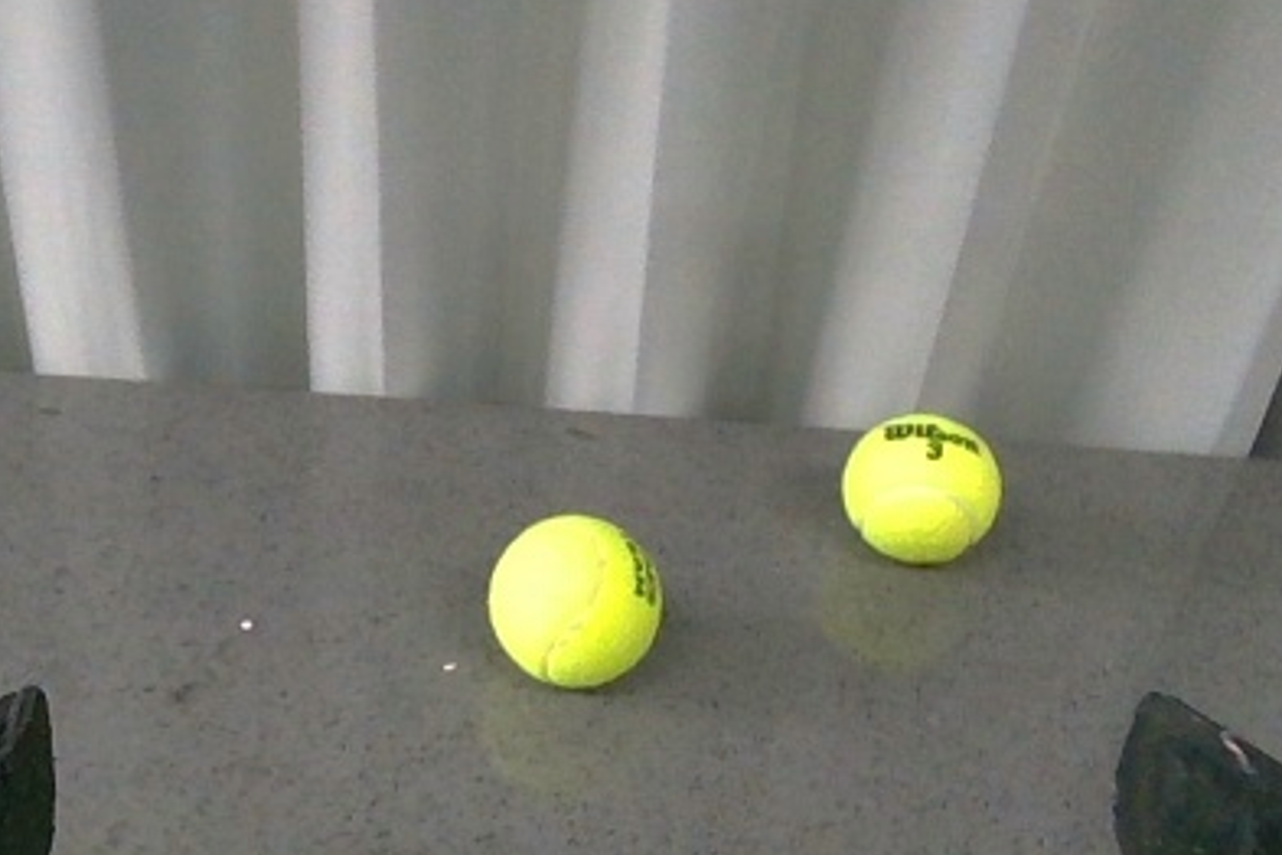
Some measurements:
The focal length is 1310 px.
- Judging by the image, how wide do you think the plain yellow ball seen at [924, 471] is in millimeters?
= 68
